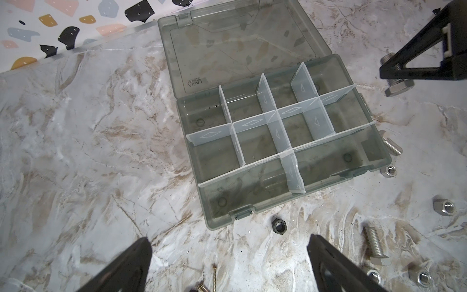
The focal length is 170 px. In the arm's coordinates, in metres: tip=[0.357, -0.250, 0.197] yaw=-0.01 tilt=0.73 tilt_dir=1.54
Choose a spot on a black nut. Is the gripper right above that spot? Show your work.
Black nut: at (279, 226)
Spot straight below the gripper: (227, 220)
Gap right in the image ≈ 0.088 m
Gap up in the image ≈ -0.014 m
Image right, in the arm's axes = (cos(yaw), sin(yaw)) = (cos(-0.01), sin(-0.01)) = (1.000, -0.010)
Image up, in the arm's axes = (-sin(yaw), cos(yaw)) = (0.010, 1.000)
Move = gap right × image right + gap up × image up = 0.088 × (1.000, -0.010) + (-0.014) × (0.010, 1.000) = (0.088, -0.015) m
Goal = tip + move = (0.357, -0.250) + (0.088, -0.015) = (0.445, -0.265) m
Distance to move = √(0.088² + (-0.015)²) = 0.089 m
Lined up (within 0.02 m)? 0.089 ≥ 0.02, so no
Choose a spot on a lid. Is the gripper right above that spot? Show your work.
Lid: at (229, 41)
Spot straight below the gripper: (227, 220)
Gap right in the image ≈ 0.006 m
Gap up in the image ≈ 0.331 m
Image right, in the arm's axes = (cos(yaw), sin(yaw)) = (cos(-0.01), sin(-0.01)) = (1.000, -0.010)
Image up, in the arm's axes = (-sin(yaw), cos(yaw)) = (0.010, 1.000)
Move = gap right × image right + gap up × image up = 0.006 × (1.000, -0.010) + 0.331 × (0.010, 1.000) = (0.009, 0.331) m
Goal = tip + move = (0.357, -0.250) + (0.009, 0.331) = (0.366, 0.081) m
Distance to move = √(0.009² + 0.331²) = 0.331 m
Lined up (within 0.02 m)? 0.331 ≥ 0.02, so no
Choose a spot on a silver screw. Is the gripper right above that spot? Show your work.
Silver screw: at (378, 259)
Spot straight below the gripper: (227, 220)
Gap right in the image ≈ 0.239 m
Gap up in the image ≈ -0.059 m
Image right, in the arm's axes = (cos(yaw), sin(yaw)) = (cos(-0.01), sin(-0.01)) = (1.000, -0.010)
Image up, in the arm's axes = (-sin(yaw), cos(yaw)) = (0.010, 1.000)
Move = gap right × image right + gap up × image up = 0.239 × (1.000, -0.010) + (-0.059) × (0.010, 1.000) = (0.238, -0.061) m
Goal = tip + move = (0.357, -0.250) + (0.238, -0.061) = (0.595, -0.311) m
Distance to move = √(0.238² + (-0.061)²) = 0.246 m
Lined up (within 0.02 m)? 0.246 ≥ 0.02, so no
